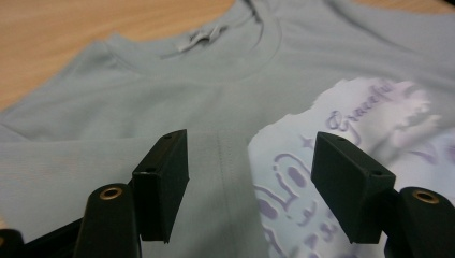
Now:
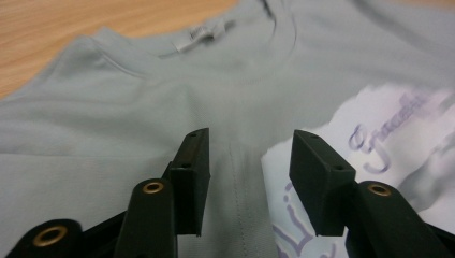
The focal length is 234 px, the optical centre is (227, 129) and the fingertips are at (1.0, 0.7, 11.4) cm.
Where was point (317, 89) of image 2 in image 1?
[299, 82]
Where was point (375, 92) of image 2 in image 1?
[348, 84]
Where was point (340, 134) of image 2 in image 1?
[319, 118]
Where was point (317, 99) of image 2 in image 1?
[299, 90]
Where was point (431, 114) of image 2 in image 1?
[396, 100]
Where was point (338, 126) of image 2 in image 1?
[317, 111]
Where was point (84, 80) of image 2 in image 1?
[99, 77]
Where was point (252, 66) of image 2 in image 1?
[242, 64]
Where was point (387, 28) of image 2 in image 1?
[361, 30]
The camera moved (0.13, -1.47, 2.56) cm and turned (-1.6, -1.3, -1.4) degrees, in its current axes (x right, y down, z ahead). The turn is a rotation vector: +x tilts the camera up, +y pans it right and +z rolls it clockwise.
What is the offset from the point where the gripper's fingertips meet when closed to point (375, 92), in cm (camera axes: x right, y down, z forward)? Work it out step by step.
Match in image 1: (348, 84)
Lens distortion: small
Without the rotation = (348, 84) rotated by (1.6, 1.3, 1.4) degrees = (357, 80)
Disparity in x = 357 − 375 = -18 px
Pixels from centre = 357 − 227 = 130 px
Depth = (focal length × move right − pixels from centre × move ahead) ÷ disparity = (234 × 0.13 − 130 × 2.56) ÷ (-18) = (30.42 − 332.8) ÷ (-18) = -302.38 ÷ (-18) = 16.8 cm
Right of the camera = (x − centre x) × depth ÷ focal length = (375 − 227) × 16.8 ÷ 234 = 10.6 cm
Down from the camera = (y − centre y) × depth ÷ focal length = (92 − 129) × 16.8 ÷ 234 = -2.7 cm
From the fingertips = (right, down, depth) − fingertips = (10.6, -2.7, 16.8) − (1.0, 0.7, 11.4) = (9.6, -3.4, 5.4) cm
Between the fingers? no
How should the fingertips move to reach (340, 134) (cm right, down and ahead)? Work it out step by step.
Match in image 1: (319, 118)
Lens distortion: small
Without the rotation = (319, 118) rotated by (1.6, 1.3, 1.4) degrees = (326, 114)
Disparity in y = 114 − 134 = -20 px
Pixels from centre = 114 − 129 = -15 px
Depth = (focal length × move down − pixels from centre × move ahead) ÷ disparity = (234 × (-1.47) − (-15) × 2.56) ÷ (-20) = (-343.98 − (-38.4)) ÷ (-20) = -305.58 ÷ (-20) = 15.3 cm
Right of the camera = (x − centre x) × depth ÷ focal length = (340 − 227) × 15.3 ÷ 234 = 7.4 cm
Down from the camera = (y − centre y) × depth ÷ focal length = (134 − 129) × 15.3 ÷ 234 = 0.3 cm
From the fingertips = (right, down, depth) − fingertips = (7.4, 0.3, 15.3) − (1.0, 0.7, 11.4) = (6.4, -0.4, 3.9) cm
Between the fingers? no
